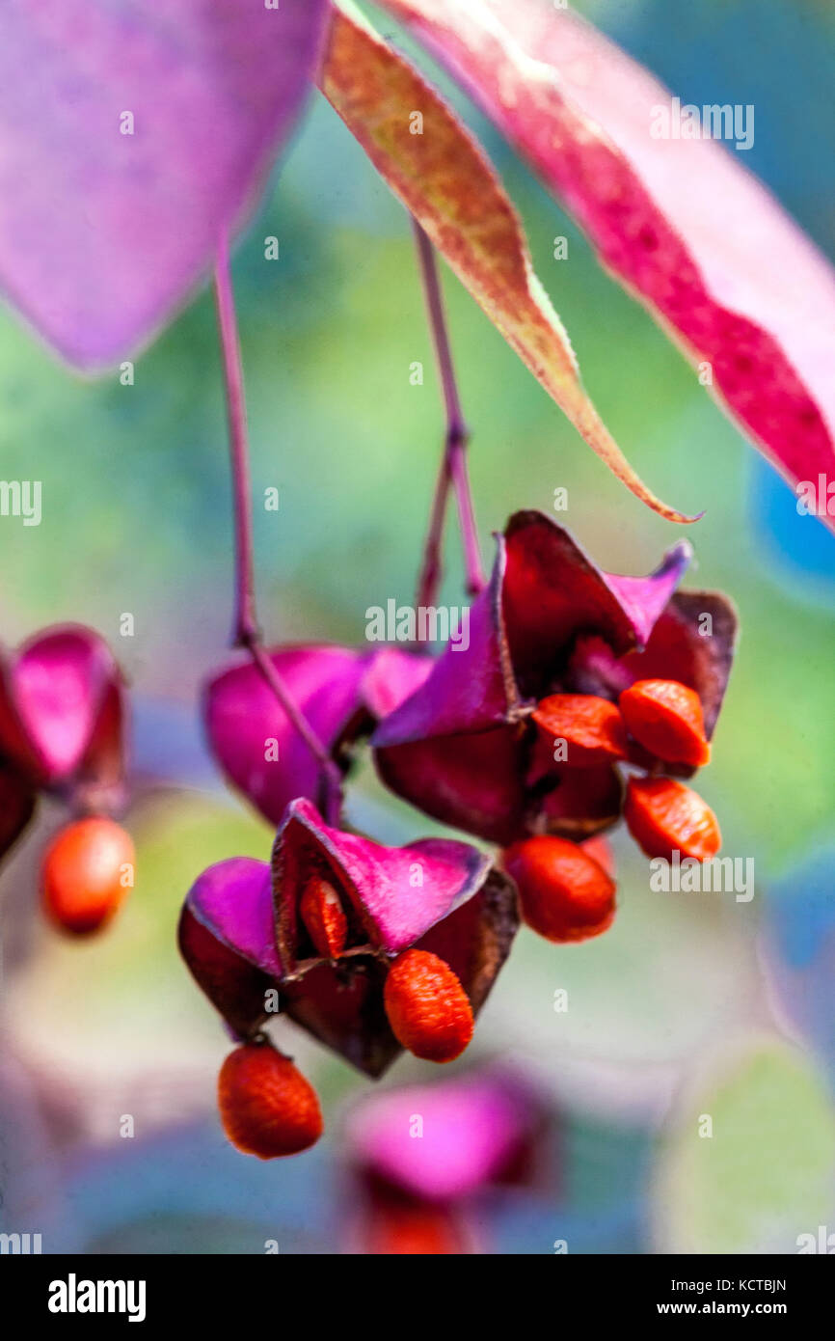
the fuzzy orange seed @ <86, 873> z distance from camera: 120 millimeters
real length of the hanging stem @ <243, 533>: 32 millimeters
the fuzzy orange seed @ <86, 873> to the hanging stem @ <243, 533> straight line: 22 millimeters
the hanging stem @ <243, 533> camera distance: 115 millimeters
